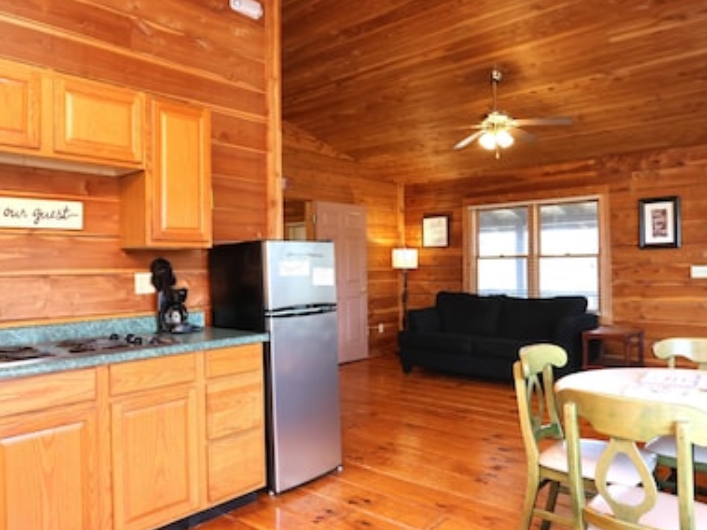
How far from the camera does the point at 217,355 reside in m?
2.82

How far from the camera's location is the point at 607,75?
4.65 m

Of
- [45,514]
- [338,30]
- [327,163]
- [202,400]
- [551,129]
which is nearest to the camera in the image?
[45,514]

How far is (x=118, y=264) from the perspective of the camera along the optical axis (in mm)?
3069

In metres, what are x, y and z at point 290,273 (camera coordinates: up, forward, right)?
(-0.04, 3.17, -0.35)

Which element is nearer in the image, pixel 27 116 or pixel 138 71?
pixel 27 116

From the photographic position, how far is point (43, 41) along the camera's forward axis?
109 inches

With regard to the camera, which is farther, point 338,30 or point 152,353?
point 338,30

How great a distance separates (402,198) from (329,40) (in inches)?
140

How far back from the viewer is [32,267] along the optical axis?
2.76 meters

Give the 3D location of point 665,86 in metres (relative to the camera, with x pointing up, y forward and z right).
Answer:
(1.51, 4.70, 2.63)

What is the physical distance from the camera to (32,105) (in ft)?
7.98

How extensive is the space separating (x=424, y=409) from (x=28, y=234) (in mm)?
3317

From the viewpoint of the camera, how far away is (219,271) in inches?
133

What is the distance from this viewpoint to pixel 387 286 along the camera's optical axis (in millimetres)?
7876

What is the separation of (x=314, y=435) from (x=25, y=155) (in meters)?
2.06

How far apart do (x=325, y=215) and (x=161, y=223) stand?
397 centimetres

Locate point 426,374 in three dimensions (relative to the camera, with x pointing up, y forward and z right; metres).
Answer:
(-1.22, 6.37, 0.82)

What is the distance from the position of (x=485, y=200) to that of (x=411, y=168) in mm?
1057

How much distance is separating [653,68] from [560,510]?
138 inches

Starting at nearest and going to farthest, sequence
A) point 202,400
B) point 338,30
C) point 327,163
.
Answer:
point 202,400, point 338,30, point 327,163

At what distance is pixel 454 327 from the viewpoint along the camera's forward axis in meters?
6.67
